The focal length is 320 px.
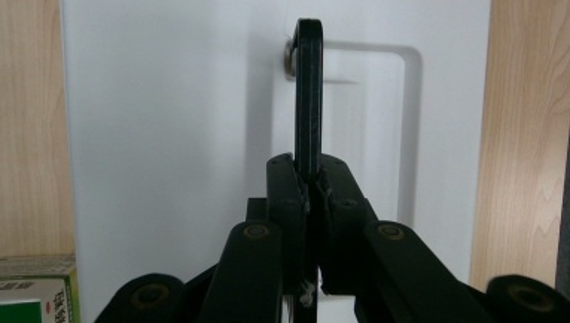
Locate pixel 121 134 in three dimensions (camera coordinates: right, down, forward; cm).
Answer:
(-7.4, -1.2, 14.4)

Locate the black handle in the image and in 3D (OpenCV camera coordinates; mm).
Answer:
(308, 90), at (6, -19, 86)

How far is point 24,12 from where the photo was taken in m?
0.237

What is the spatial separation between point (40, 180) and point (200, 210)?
0.597 feet

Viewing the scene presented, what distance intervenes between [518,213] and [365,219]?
0.339 meters

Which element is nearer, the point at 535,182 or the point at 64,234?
the point at 64,234

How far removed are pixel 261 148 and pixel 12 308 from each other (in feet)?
0.606

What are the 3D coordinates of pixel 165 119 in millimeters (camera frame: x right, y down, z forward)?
(-52, -18, 139)

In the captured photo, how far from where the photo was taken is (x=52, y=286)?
0.208m

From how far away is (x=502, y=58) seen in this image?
31.1cm

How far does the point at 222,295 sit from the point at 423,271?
3.7 centimetres

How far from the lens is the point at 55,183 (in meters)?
0.253

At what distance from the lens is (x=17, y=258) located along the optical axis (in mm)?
254

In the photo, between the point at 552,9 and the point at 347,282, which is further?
the point at 552,9

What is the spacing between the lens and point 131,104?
0.138m

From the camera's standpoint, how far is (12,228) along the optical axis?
251 mm

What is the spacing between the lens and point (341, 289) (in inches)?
3.11

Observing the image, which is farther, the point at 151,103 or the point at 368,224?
the point at 151,103
